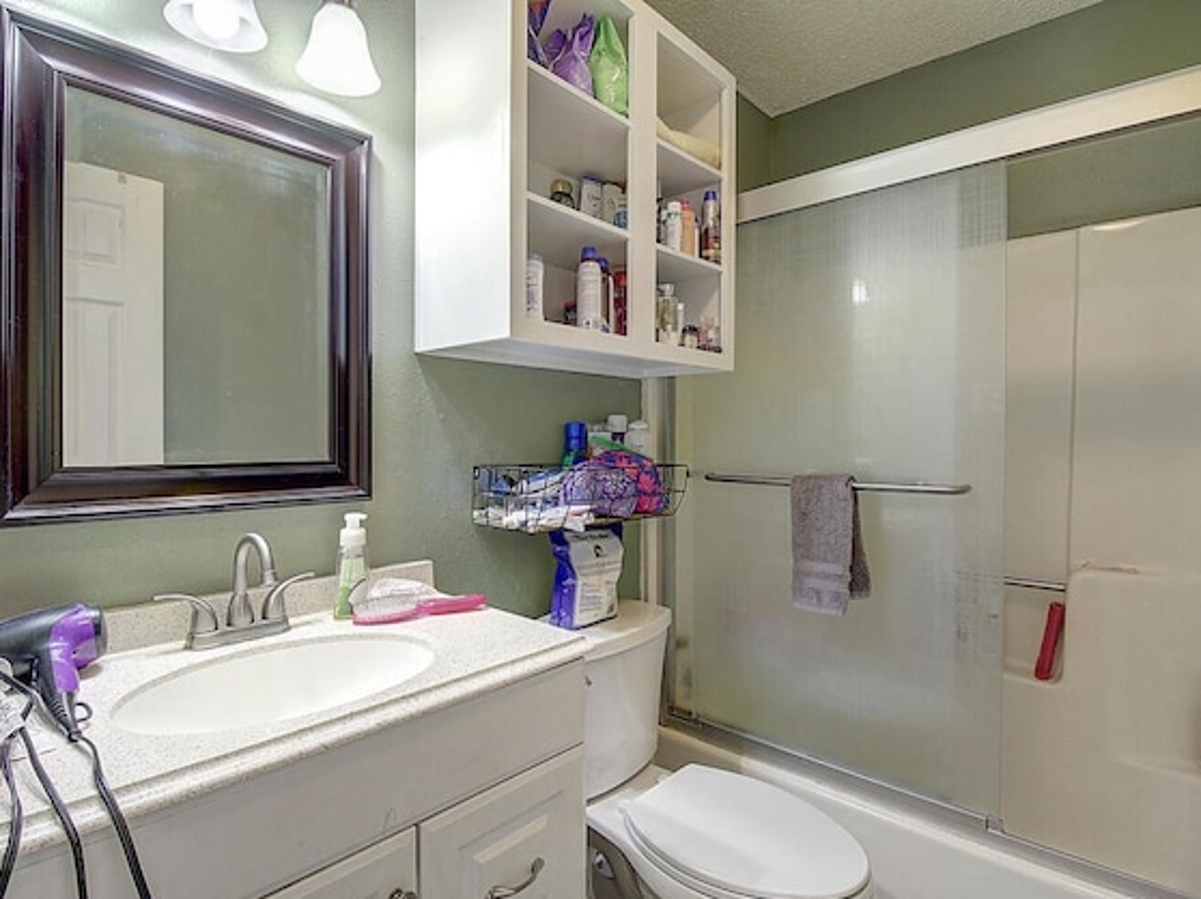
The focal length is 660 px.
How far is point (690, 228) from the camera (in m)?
1.538
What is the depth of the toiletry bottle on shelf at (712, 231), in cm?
158.7
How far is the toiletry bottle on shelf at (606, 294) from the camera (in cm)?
137.6
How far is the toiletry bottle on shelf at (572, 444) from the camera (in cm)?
157.3
